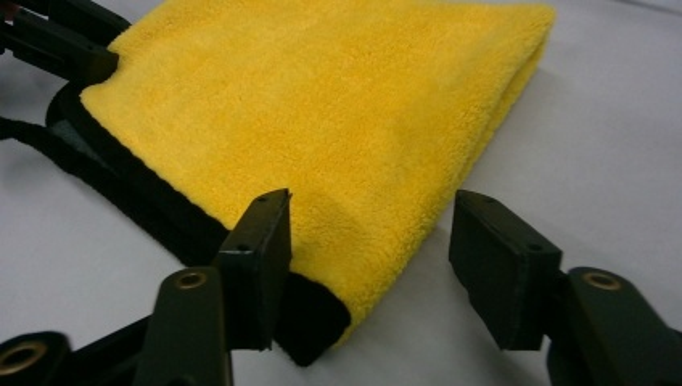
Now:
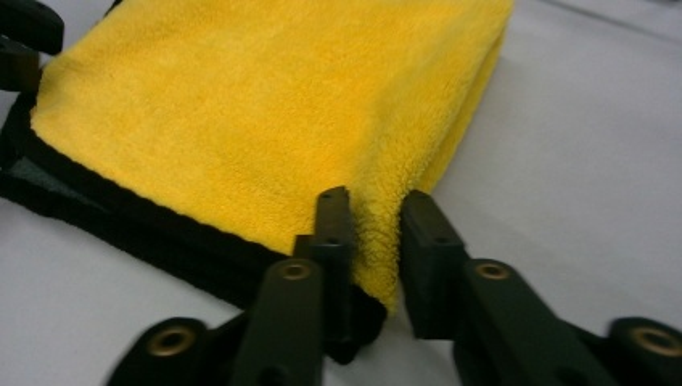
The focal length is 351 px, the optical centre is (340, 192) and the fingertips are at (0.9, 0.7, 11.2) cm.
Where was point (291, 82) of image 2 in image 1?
[311, 75]
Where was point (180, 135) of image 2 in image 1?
[199, 116]
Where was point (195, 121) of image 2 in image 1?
[214, 104]
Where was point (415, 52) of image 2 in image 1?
[442, 62]
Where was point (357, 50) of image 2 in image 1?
[383, 49]
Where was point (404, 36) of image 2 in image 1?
[434, 42]
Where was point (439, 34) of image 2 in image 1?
[470, 47]
